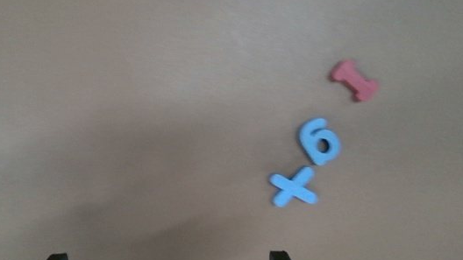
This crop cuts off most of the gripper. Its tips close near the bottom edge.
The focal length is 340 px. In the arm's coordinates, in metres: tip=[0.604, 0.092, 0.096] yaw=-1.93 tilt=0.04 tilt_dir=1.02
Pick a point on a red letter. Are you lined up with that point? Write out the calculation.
Red letter: at (354, 80)
Spot straight below the gripper: (182, 196)
Gap right in the picture ~ 0.127 m
Gap up in the picture ~ 0.088 m
Picture right, in the arm's axes = (cos(yaw), sin(yaw)) = (cos(-1.93), sin(-1.93)) = (-0.352, -0.936)
Picture up, in the arm's axes = (-sin(yaw), cos(yaw)) = (0.936, -0.352)
Move = gap right * picture right + gap up * picture up = 0.127 * (-0.352, -0.936) + 0.088 * (0.936, -0.352) = (0.038, -0.150) m
New position = tip + move = (0.604, 0.092) + (0.038, -0.150) = (0.642, -0.058) m
Distance to move = sqrt(0.038**2 + (-0.150)**2) = 0.155 m
Lined up (within 0.02 m)? 0.155 >= 0.02, so no
